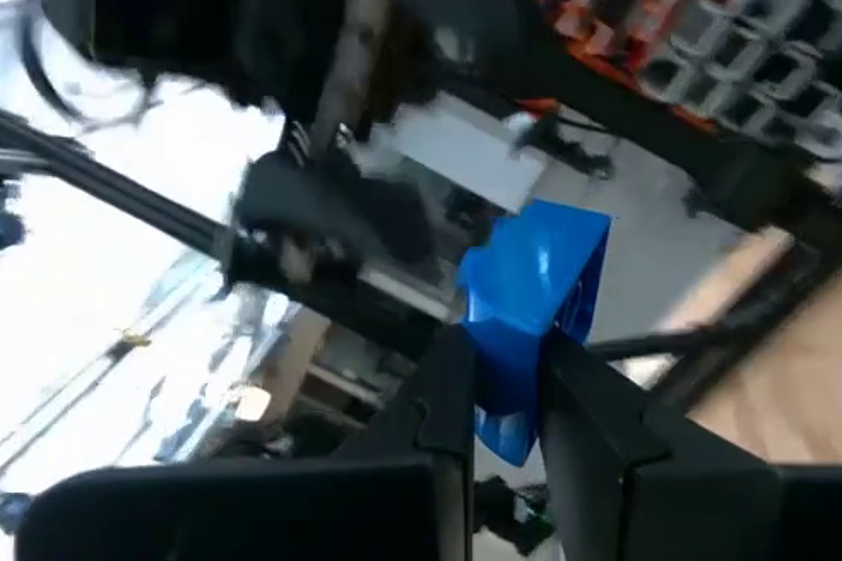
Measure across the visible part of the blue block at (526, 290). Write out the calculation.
Actual span ≈ 5.2 cm
Edges: (494, 450), (544, 203)
Span in pixels = sqrt((544 - 494)^2 + (450 - 203)^2) = 252 px
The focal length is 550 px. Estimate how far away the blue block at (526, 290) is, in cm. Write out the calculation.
Depth = focal length * actual span / span in pixels = 550 * 5.2 / 252 = 11.3 cm
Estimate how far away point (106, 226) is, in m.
3.06
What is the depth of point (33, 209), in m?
2.59
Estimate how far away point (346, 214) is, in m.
0.16
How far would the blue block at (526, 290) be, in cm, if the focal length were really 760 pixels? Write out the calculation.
Depth = focal length * actual span / span in pixels = 760 * 5.2 / 252 = 15.7 cm
